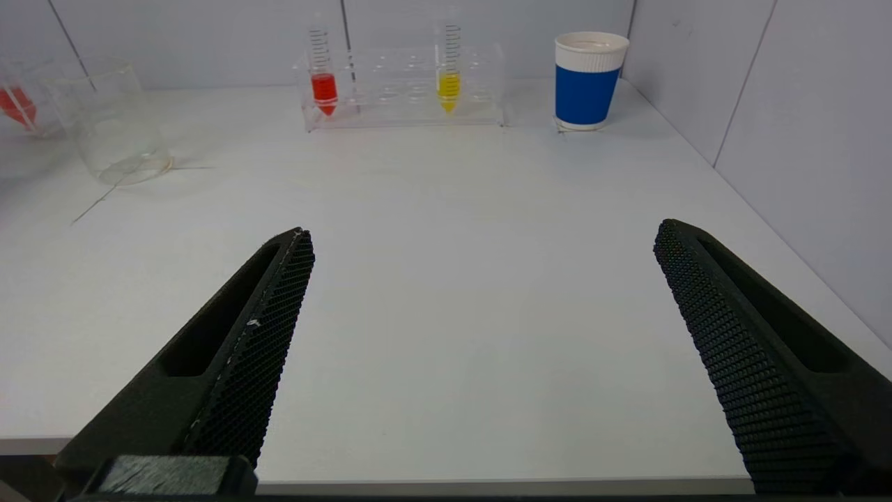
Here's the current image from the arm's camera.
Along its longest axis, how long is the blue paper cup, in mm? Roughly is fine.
109 millimetres
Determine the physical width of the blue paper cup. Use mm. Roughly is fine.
62 millimetres
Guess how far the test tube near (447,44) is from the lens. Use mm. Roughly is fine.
493 millimetres
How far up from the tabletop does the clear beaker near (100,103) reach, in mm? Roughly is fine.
101 millimetres
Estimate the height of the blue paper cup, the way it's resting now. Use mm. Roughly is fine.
90 millimetres
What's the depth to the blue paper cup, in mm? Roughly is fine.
464 millimetres
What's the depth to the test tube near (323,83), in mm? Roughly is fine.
525 millimetres
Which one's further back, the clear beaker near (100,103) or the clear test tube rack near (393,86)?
the clear test tube rack
